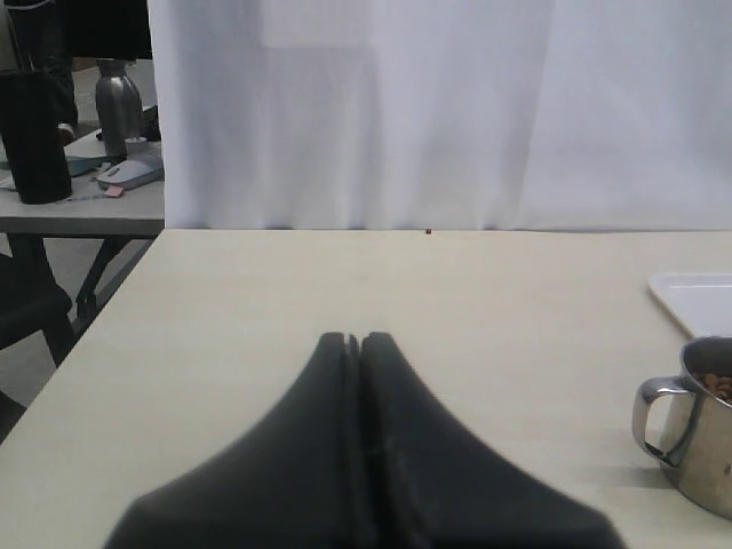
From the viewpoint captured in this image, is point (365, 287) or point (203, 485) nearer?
point (203, 485)

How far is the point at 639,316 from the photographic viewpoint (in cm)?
52.1

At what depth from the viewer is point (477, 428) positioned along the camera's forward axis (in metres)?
0.394

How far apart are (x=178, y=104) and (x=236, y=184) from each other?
0.108m

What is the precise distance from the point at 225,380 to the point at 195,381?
2.4cm

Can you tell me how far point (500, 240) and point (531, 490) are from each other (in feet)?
2.046

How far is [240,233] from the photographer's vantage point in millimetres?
688

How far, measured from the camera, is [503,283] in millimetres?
576

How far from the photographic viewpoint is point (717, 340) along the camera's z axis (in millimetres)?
360

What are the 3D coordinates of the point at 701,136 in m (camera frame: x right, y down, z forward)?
(0.382, -0.127, 0.644)

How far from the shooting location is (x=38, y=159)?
82.1cm

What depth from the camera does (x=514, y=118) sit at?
2.069ft

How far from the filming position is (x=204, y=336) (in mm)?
495

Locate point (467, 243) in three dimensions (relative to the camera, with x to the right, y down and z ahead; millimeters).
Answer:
(121, -7, 662)

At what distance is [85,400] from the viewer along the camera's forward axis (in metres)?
0.423

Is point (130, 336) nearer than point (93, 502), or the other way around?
point (93, 502)

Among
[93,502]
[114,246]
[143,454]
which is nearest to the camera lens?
[93,502]

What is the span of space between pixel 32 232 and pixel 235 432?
58.3 centimetres

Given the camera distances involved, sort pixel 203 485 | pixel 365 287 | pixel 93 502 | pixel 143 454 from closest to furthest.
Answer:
pixel 203 485 → pixel 93 502 → pixel 143 454 → pixel 365 287

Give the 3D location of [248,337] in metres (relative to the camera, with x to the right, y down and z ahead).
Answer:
(-0.101, 0.078, 0.492)

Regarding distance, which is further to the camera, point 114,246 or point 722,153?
point 114,246

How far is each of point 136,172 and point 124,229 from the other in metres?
0.149

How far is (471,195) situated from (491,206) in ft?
0.094
